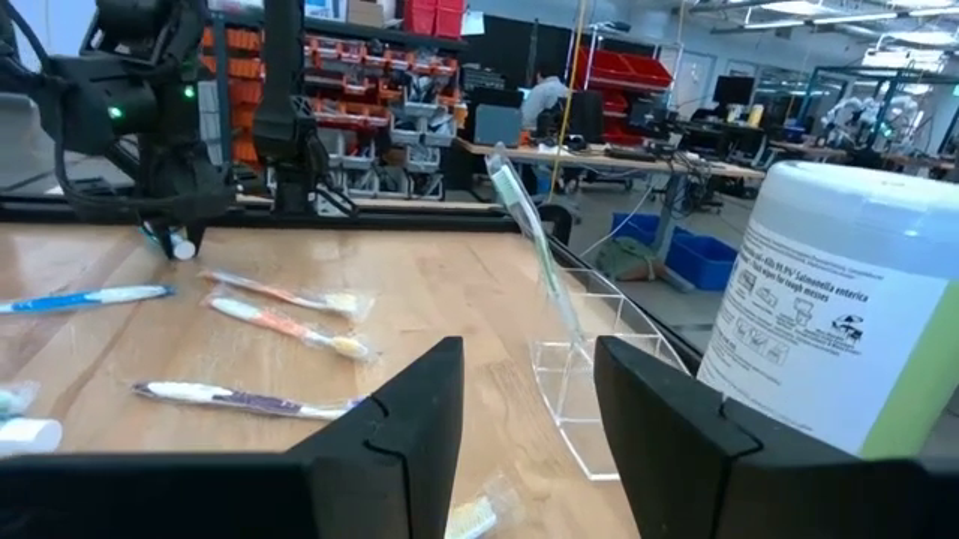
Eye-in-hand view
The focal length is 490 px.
Before approaching the cup located at 577,367, the arm must first move 3.0 inches to the right and 7.1 inches down.
The cup located at 577,367 sits 17.3 inches from the camera.
